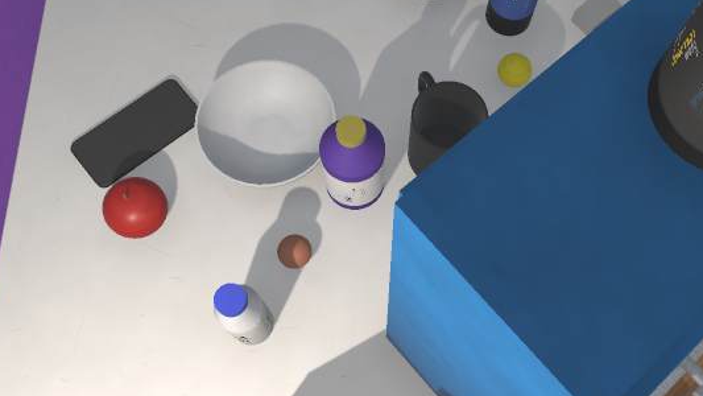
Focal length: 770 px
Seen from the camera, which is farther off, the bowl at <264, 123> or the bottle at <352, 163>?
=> the bowl
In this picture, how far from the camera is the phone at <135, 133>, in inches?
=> 37.0 in
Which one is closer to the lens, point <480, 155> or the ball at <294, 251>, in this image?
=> point <480, 155>
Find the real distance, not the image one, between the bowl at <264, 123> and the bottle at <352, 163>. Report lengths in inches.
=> 7.5 in
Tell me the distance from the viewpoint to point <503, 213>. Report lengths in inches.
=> 16.1 in
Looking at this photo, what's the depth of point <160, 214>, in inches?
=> 34.3 in
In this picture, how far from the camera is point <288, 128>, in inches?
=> 37.1 in
